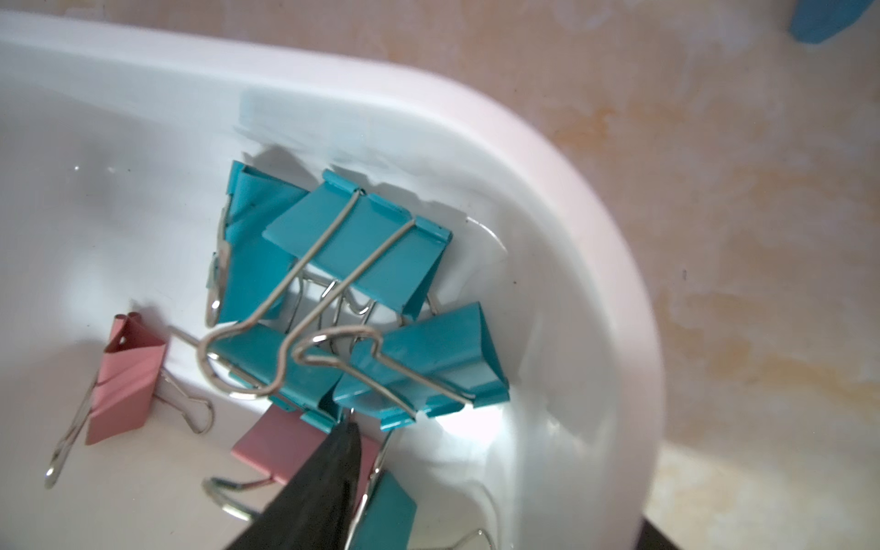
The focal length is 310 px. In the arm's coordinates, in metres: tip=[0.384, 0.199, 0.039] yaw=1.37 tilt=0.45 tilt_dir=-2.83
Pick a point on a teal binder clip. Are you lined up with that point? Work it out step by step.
Teal binder clip: at (249, 264)
Where the gripper would land: (452, 415)
Offset right in the image ≈ -0.078 m
Offset up in the image ≈ 0.051 m
Image right, in the arm's axes = (cos(yaw), sin(yaw)) = (cos(1.37), sin(1.37)) = (0.199, 0.980)
Image up, in the arm's axes = (-sin(yaw), cos(yaw)) = (-0.980, 0.199)
Move = offset right * image right + offset up * image up = -0.078 * (0.199, 0.980) + 0.051 * (-0.980, 0.199) = (-0.066, -0.066) m
New position = tip + move = (0.384, 0.199) + (-0.066, -0.066) = (0.318, 0.133) m
Length of the move = sqrt((-0.066)^2 + (-0.066)^2) = 0.093 m
Lined up (within 0.02 m)? 0.093 >= 0.02, so no
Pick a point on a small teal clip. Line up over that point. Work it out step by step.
Small teal clip: at (444, 346)
Where the gripper would land: (452, 415)
Offset right in the image ≈ -0.001 m
Offset up in the image ≈ 0.025 m
Image right, in the arm's axes = (cos(yaw), sin(yaw)) = (cos(1.37), sin(1.37)) = (0.199, 0.980)
Image up, in the arm's axes = (-sin(yaw), cos(yaw)) = (-0.980, 0.199)
Move = offset right * image right + offset up * image up = -0.001 * (0.199, 0.980) + 0.025 * (-0.980, 0.199) = (-0.025, 0.004) m
New position = tip + move = (0.384, 0.199) + (-0.025, 0.004) = (0.359, 0.203) m
Length of the move = sqrt((-0.025)^2 + 0.004^2) = 0.025 m
Already lined up (within 0.02 m)? 0.025 >= 0.02, so no
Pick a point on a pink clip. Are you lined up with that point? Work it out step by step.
Pink clip: at (279, 443)
Where the gripper would land: (452, 415)
Offset right in the image ≈ -0.067 m
Offset up in the image ≈ -0.015 m
Image right, in the arm's axes = (cos(yaw), sin(yaw)) = (cos(1.37), sin(1.37)) = (0.199, 0.980)
Image up, in the arm's axes = (-sin(yaw), cos(yaw)) = (-0.980, 0.199)
Move = offset right * image right + offset up * image up = -0.067 * (0.199, 0.980) + (-0.015) * (-0.980, 0.199) = (0.001, -0.069) m
New position = tip + move = (0.384, 0.199) + (0.001, -0.069) = (0.385, 0.130) m
Length of the move = sqrt(0.001^2 + (-0.069)^2) = 0.069 m
Lined up (within 0.02 m)? 0.069 >= 0.02, so no
